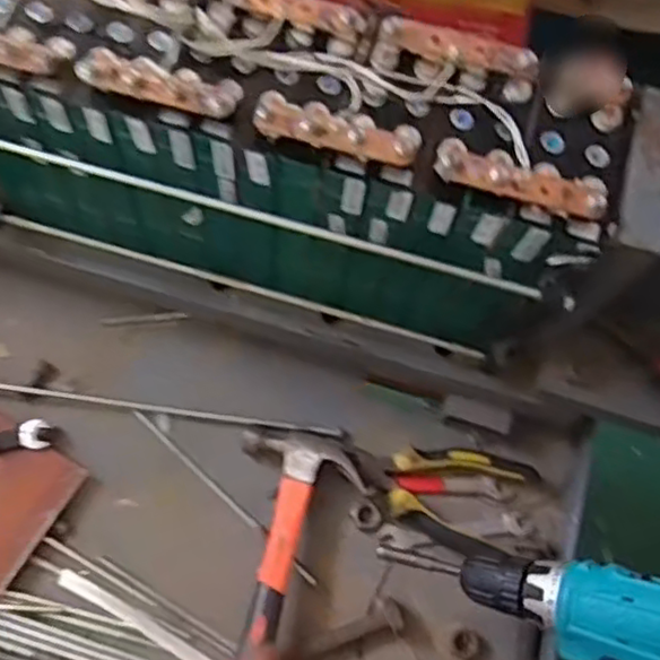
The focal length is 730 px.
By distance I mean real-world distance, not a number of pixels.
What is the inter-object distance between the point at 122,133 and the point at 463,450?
0.423m

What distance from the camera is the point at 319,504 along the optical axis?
2.267 ft

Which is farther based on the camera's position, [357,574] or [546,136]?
[357,574]

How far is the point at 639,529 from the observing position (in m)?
1.440

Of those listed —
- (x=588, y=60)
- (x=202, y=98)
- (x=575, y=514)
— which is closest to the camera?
(x=202, y=98)

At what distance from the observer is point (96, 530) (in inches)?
26.65

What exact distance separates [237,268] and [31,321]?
24.9cm

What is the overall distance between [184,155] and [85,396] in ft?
1.013

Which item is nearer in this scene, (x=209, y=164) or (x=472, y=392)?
(x=209, y=164)

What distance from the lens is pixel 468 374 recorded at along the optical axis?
0.688 metres

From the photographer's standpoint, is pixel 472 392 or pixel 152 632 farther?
pixel 472 392

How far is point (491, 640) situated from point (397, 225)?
0.402 metres

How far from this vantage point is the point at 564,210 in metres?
0.479

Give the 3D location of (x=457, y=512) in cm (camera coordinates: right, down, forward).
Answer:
(12.6, 18.3, 74.1)

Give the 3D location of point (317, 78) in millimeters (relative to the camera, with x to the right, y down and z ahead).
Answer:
(-10, -173, 514)

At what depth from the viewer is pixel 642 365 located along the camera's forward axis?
2.179 ft

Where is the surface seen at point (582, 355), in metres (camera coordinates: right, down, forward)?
(0.210, 0.022, 0.636)

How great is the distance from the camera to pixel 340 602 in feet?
2.220

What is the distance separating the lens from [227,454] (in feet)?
2.322

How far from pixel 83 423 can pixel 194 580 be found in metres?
0.188

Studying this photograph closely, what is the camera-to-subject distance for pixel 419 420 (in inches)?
29.13

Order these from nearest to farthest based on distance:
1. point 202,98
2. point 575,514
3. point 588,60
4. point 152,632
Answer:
1. point 202,98
2. point 152,632
3. point 575,514
4. point 588,60

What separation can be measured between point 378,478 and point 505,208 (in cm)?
31.8
